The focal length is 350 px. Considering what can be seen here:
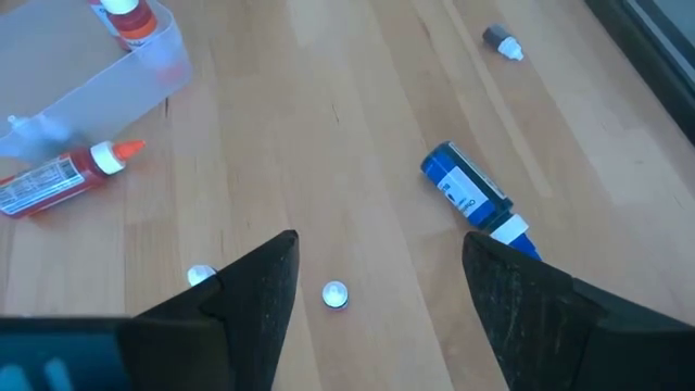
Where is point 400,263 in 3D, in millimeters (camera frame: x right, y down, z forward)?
(45, 55, 291)

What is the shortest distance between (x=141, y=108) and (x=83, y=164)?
80mm

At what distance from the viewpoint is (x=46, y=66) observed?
382 millimetres

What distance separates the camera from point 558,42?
0.38m

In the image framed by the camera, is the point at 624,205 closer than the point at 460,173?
No

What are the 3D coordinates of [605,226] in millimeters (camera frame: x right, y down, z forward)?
(222, 26, 300)

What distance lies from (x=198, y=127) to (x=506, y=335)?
1.111 ft

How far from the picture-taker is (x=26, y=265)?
0.976 ft

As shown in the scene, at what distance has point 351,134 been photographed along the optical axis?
1.121 ft

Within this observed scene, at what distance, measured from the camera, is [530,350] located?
0.07m

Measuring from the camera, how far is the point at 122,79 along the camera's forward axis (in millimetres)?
310

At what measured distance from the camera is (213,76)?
37.5 centimetres

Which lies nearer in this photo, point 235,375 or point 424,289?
point 235,375

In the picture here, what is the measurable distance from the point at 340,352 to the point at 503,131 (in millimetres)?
248

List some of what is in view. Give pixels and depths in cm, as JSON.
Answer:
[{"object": "loose white cap", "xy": [335, 292], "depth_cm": 25.1}, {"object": "blue bottle", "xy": [469, 198], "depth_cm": 28.1}]

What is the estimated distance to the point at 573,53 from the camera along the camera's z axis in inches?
14.74

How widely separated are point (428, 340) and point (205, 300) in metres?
0.24

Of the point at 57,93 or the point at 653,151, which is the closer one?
the point at 653,151
